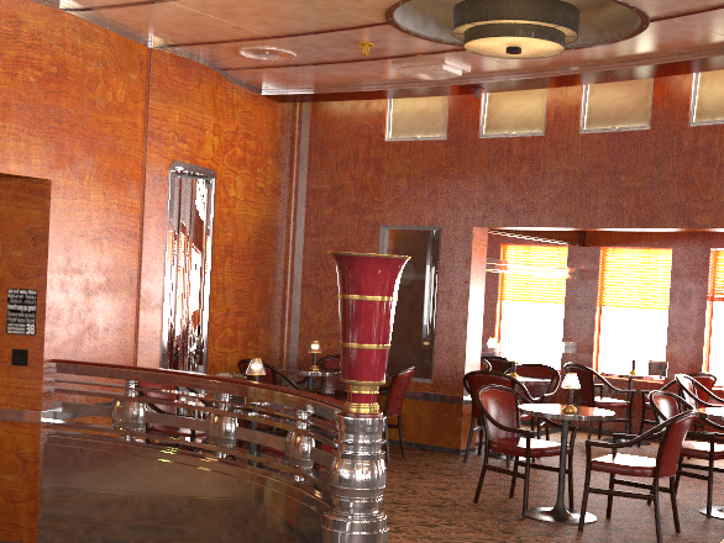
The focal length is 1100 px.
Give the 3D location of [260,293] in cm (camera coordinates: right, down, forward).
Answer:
(-95, 20, 1024)

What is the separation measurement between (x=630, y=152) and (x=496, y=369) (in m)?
2.71

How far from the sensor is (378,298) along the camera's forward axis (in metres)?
5.11

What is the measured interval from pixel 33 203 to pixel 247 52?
2.24m

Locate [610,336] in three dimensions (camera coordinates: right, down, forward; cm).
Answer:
(274, 71, 1198)

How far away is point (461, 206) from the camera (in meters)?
9.89

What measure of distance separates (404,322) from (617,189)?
2.41 m

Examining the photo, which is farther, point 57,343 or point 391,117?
point 391,117

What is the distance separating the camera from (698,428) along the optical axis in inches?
441

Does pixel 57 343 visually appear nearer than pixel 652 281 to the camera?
Yes

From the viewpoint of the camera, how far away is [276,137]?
1043cm

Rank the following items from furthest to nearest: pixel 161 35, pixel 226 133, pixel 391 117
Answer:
pixel 391 117
pixel 226 133
pixel 161 35

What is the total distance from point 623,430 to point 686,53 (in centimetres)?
525

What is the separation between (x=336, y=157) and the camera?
34.8ft

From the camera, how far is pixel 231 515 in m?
6.36

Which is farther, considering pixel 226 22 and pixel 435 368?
pixel 435 368

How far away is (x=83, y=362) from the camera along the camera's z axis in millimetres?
7208

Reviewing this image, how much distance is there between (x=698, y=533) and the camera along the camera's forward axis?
6934 mm

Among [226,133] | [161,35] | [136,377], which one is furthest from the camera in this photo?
[226,133]

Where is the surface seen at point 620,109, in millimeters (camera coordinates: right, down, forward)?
(2110, -1320, 8982)

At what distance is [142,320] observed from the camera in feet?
27.1

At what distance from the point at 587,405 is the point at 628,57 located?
4149 mm

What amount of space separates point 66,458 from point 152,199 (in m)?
2.15
